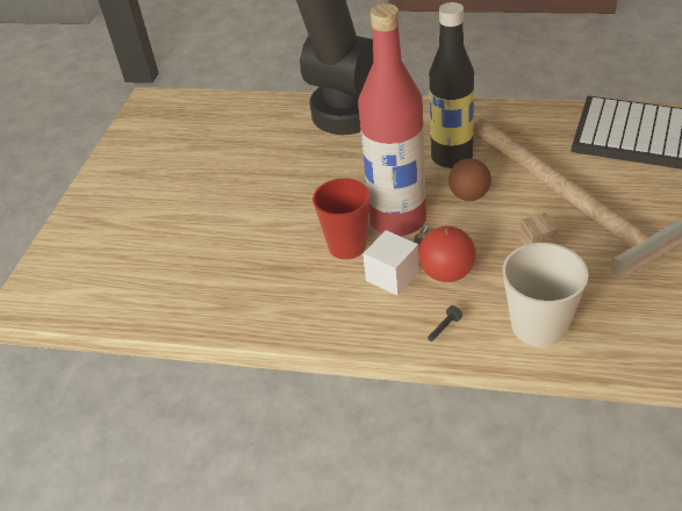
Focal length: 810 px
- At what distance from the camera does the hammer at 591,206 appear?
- approx. 1.030 m
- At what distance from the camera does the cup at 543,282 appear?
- approx. 0.928 m
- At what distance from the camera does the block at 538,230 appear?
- approx. 0.993 m
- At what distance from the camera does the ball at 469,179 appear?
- approx. 1.054 m
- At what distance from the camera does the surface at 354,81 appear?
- approx. 1.156 m
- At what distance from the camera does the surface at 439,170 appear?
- approx. 1.147 m
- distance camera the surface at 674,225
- approx. 0.985 m
